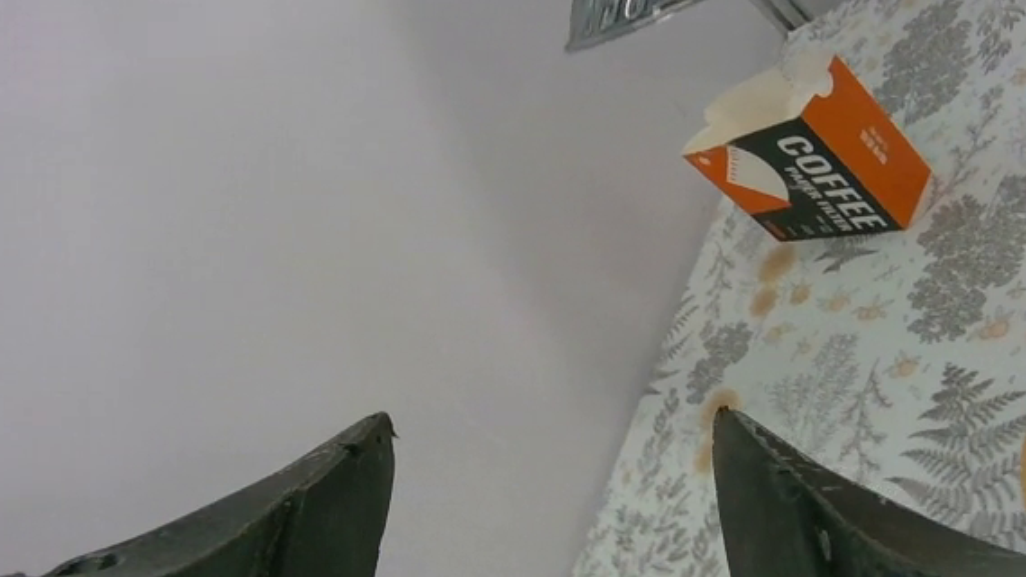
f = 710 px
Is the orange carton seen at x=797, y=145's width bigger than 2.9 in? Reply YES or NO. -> YES.
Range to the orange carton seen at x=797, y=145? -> 50.1 cm.
